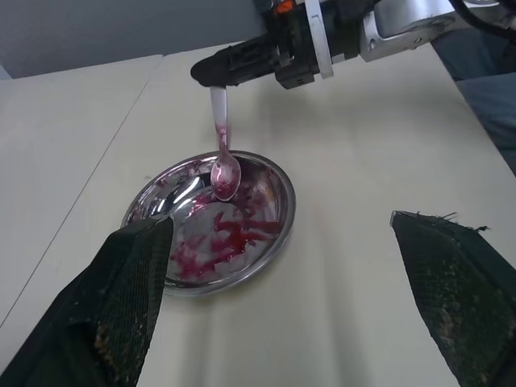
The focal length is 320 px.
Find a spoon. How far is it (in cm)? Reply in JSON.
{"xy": [226, 172], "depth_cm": 27.1}
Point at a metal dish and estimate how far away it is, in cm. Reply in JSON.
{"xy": [224, 242], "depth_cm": 24.3}
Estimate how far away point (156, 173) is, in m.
0.327
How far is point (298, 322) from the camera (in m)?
0.198
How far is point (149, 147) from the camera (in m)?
0.365
